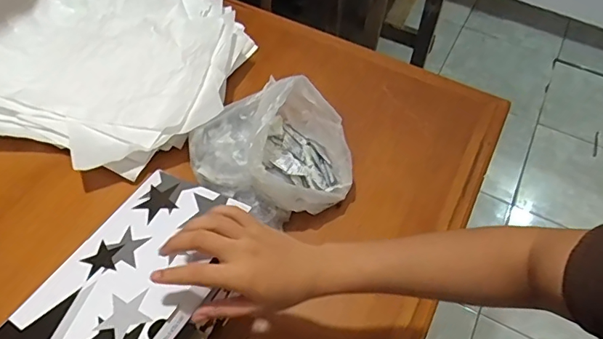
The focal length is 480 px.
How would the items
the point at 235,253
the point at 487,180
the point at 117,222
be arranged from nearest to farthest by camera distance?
the point at 235,253 < the point at 117,222 < the point at 487,180

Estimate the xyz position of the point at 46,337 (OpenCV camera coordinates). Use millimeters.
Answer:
(-227, 150, 430)

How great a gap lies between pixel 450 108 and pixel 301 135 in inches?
10.14

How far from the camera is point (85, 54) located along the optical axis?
748 millimetres

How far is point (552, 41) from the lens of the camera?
74.02 inches

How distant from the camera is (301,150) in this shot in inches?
25.10

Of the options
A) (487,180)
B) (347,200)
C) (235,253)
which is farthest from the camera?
(487,180)

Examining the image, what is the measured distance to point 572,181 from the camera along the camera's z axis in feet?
5.06

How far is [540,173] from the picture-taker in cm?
155.7

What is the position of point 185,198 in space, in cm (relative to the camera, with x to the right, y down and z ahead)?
(-12.3, 3.0, 51.1)

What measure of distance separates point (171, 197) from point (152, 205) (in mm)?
21

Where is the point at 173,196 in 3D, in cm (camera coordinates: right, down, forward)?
(-13.7, 2.9, 51.5)

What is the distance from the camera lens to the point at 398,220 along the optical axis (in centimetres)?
65.1

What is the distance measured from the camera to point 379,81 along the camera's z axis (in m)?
0.79

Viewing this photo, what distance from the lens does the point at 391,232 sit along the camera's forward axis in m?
0.65

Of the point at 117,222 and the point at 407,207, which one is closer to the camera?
the point at 117,222

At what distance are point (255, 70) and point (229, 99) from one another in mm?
73

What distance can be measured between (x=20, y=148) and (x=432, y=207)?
572 millimetres

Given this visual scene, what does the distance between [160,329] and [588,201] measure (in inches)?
58.48

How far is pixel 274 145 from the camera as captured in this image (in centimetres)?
62.5

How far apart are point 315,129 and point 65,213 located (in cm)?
34.6

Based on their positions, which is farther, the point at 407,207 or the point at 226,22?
the point at 226,22
